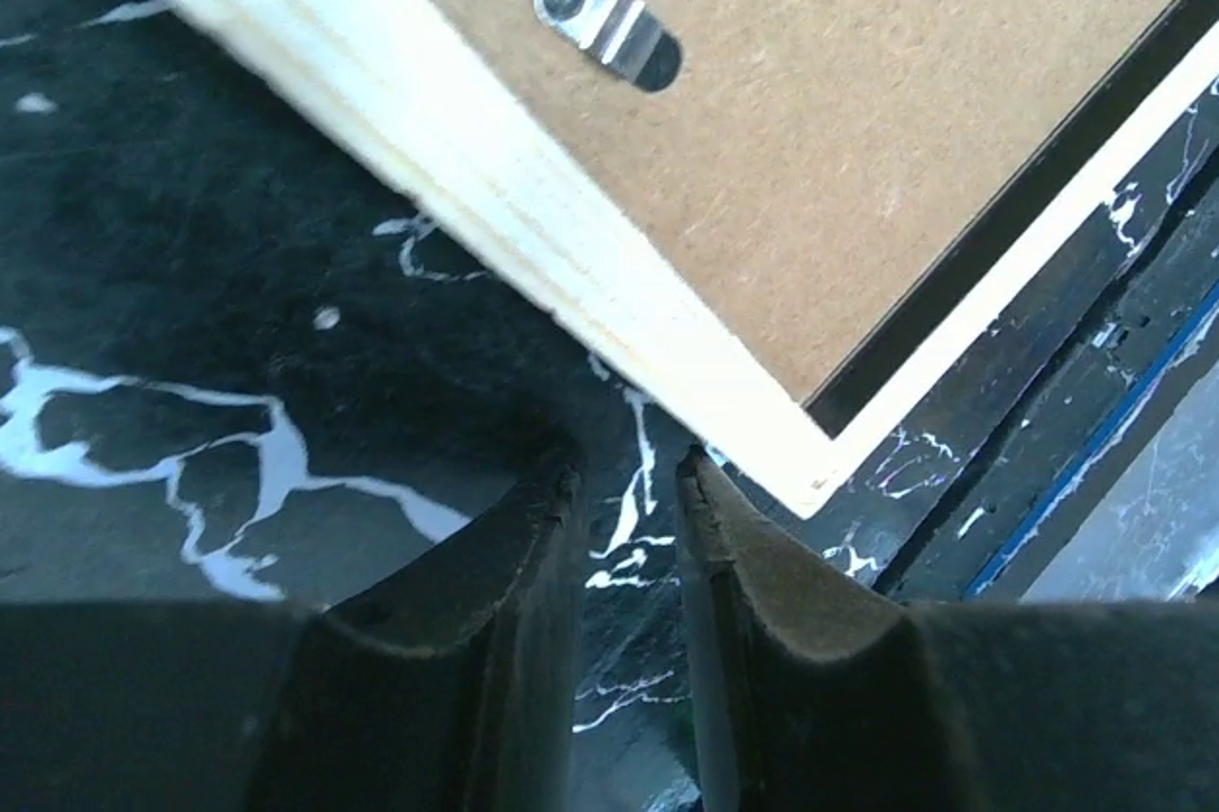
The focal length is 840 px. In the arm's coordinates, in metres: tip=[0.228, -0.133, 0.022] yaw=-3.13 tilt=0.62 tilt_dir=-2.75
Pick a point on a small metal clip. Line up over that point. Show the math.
Small metal clip: at (591, 10)
Going straight down, the gripper lands at: (609, 435)
Offset right in the image ≈ -0.008 m
Offset up in the image ≈ 0.078 m
Image right, in the arm's axes = (cos(yaw), sin(yaw)) = (cos(-3.13), sin(-3.13)) = (-1.000, -0.012)
Image up, in the arm's axes = (-sin(yaw), cos(yaw)) = (0.012, -1.000)
Move = offset right × image right + offset up × image up = -0.008 × (-1.000, -0.012) + 0.078 × (0.012, -1.000) = (0.009, -0.078) m
Target = tip + move = (0.228, -0.133) + (0.009, -0.078) = (0.237, -0.211) m
Length of the move = √(0.009² + (-0.078)²) = 0.079 m
Lined up already (within 0.02 m)? 0.079 ≥ 0.02, so no
